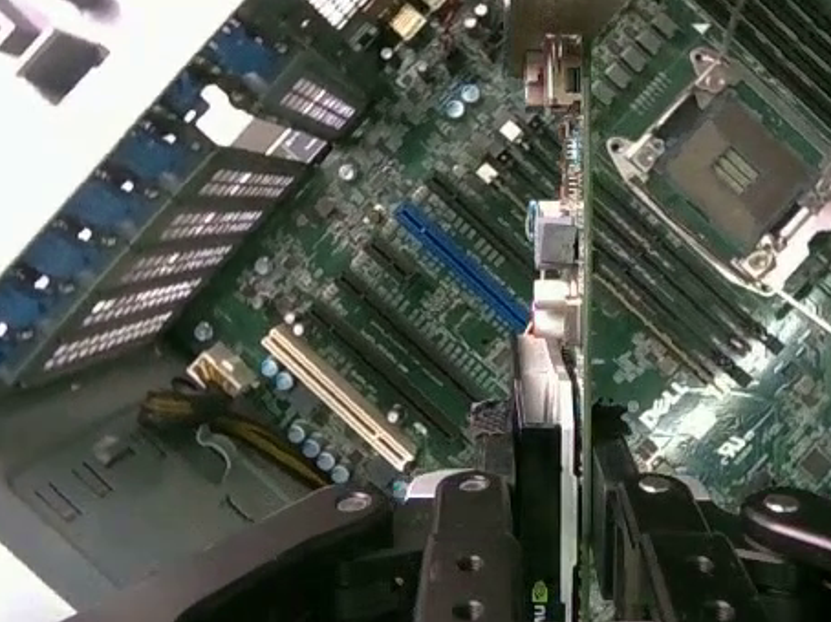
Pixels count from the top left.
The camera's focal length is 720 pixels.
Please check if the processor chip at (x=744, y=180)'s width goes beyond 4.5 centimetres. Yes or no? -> yes
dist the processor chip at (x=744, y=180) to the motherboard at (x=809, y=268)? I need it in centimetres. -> 5.0
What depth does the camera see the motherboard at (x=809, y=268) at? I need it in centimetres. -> 32.8
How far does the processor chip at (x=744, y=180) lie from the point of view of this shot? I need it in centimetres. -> 32.8
